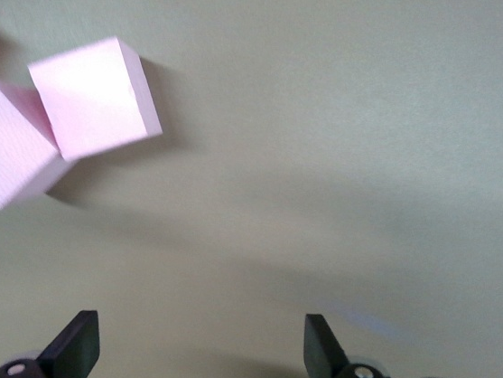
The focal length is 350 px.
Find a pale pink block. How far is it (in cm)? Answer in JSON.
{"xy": [93, 89], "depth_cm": 22.1}
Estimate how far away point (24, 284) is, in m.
0.313
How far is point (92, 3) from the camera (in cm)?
26.4
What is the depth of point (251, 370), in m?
0.334
